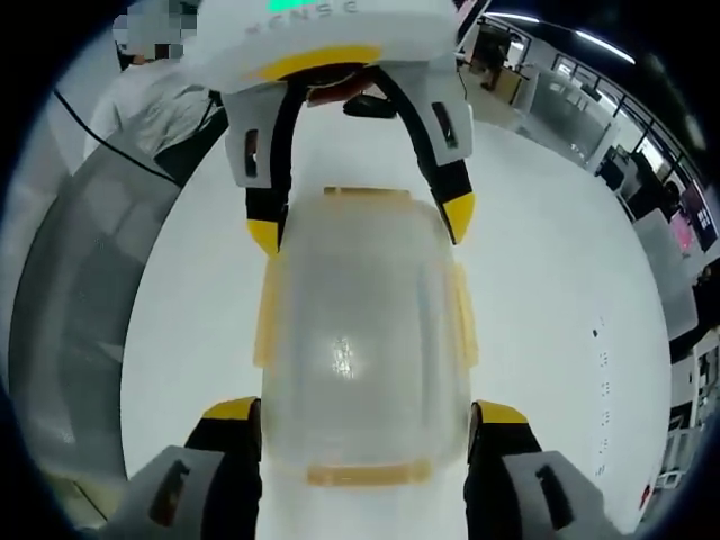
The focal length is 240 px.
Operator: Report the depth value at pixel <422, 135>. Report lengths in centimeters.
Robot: Depth: 9.8 centimeters.
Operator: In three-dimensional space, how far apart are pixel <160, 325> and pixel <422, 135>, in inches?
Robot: 11.1 inches or so.
